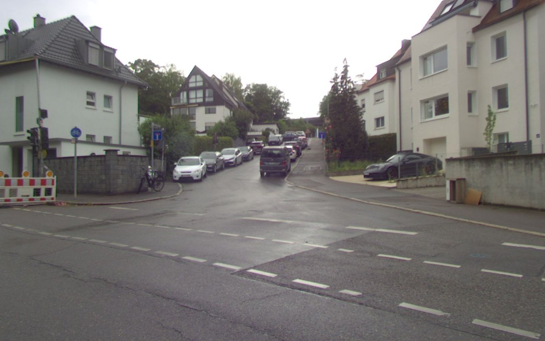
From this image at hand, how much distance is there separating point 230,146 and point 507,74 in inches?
1128

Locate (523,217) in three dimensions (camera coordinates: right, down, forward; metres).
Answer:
(5.92, 1.08, 9.90)

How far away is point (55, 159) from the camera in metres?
19.6

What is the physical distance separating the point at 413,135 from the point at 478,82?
6.98 metres

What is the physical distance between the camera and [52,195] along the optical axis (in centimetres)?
1766

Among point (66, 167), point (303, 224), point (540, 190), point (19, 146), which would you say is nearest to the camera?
point (303, 224)

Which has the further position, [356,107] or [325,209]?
[356,107]

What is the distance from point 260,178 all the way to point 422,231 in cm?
1986

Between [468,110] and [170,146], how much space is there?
62.9 ft

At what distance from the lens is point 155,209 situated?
13671 mm

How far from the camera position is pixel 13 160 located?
2517cm

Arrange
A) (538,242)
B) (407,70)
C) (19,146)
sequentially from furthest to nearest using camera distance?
(407,70) → (19,146) → (538,242)

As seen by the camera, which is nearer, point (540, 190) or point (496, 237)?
point (496, 237)

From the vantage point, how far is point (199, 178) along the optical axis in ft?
81.2

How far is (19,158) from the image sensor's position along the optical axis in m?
25.4

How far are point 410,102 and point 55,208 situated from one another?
1054 inches

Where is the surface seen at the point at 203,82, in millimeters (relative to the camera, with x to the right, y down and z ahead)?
(-11668, -14454, 68558)

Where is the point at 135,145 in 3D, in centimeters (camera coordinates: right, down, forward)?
(-1054, -183, 3094)

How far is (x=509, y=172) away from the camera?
483 inches

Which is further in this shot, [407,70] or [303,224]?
[407,70]

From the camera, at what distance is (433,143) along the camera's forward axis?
28723 mm

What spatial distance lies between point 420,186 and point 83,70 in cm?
2164

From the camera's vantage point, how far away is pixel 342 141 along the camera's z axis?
31624mm
